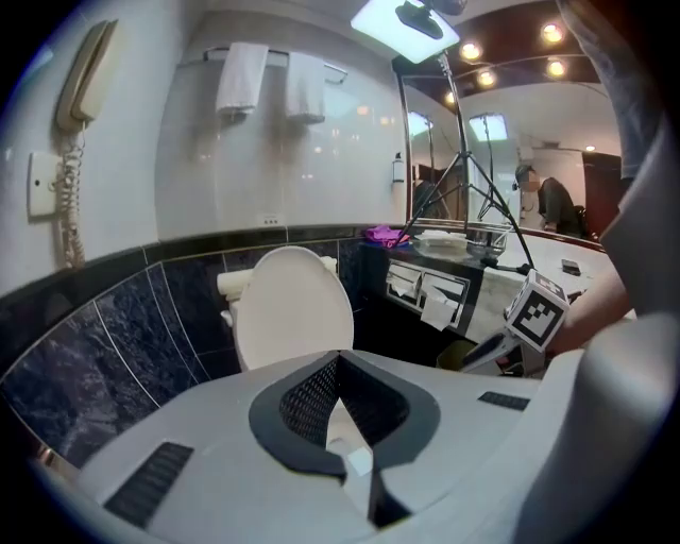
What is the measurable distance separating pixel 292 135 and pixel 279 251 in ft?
1.549

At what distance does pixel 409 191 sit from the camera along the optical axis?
2.825ft

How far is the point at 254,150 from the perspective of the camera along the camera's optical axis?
1.486 ft

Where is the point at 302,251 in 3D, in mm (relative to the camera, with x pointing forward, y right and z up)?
(448, -99, 52)

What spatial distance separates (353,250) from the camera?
767 mm

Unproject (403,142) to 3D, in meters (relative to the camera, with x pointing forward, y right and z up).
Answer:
(0.765, 0.391, 0.750)

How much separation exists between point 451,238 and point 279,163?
2.689 feet

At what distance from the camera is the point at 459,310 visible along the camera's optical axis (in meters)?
0.418

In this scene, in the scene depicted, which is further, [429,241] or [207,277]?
[429,241]

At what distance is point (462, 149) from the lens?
1.542 ft

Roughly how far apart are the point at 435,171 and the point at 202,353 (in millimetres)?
1769

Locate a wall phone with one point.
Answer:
(85,75)

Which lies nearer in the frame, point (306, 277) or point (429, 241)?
point (306, 277)

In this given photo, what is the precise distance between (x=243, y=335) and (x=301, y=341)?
167 mm

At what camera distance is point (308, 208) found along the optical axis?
61.1cm

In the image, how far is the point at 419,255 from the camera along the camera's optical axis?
0.515 metres

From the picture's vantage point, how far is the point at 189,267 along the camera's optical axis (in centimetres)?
44.2

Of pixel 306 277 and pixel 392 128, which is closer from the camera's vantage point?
pixel 306 277
